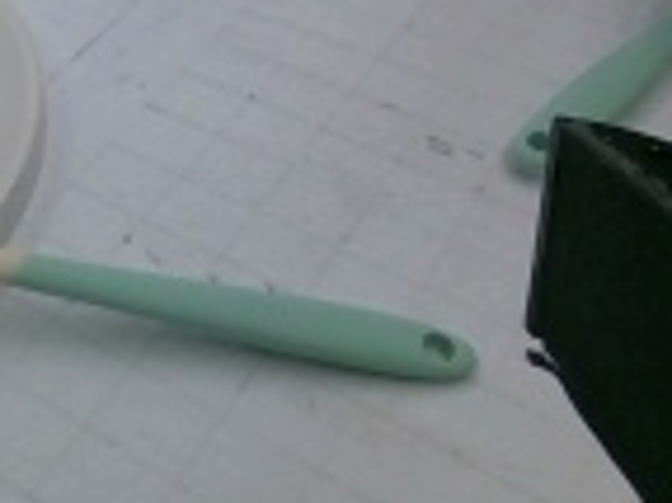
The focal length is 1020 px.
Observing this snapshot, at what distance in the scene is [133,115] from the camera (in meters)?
0.29

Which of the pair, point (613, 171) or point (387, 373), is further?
point (387, 373)

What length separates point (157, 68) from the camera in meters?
0.31

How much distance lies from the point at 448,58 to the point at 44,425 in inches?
6.94

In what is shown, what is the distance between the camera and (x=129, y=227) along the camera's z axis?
0.866 feet

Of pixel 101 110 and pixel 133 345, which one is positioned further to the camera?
pixel 101 110

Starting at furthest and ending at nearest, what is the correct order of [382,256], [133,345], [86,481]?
[382,256]
[133,345]
[86,481]

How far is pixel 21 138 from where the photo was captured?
0.27 m

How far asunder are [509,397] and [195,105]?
0.396 feet

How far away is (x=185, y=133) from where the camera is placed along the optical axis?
291 mm

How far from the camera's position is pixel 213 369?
24.0cm

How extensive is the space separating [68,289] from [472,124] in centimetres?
13.5

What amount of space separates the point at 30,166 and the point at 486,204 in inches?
4.84

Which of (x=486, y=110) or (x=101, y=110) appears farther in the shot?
(x=486, y=110)

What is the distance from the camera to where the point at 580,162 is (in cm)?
10.4

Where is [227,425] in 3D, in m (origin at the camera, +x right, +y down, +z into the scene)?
(-0.025, 0.038, 0.231)

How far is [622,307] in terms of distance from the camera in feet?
0.32

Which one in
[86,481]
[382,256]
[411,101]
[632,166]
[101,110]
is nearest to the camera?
[632,166]

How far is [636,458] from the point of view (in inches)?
3.77

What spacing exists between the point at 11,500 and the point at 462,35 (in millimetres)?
207

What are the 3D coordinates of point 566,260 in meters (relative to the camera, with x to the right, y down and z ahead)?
(0.022, 0.001, 0.109)

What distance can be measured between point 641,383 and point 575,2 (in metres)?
0.29

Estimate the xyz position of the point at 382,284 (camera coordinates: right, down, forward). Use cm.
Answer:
(1.0, 0.8, 26.4)
